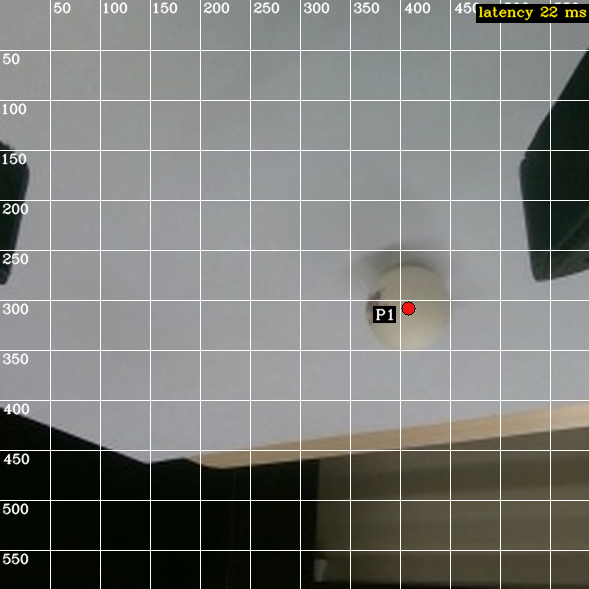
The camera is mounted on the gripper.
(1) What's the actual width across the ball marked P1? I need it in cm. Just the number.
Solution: 3.7
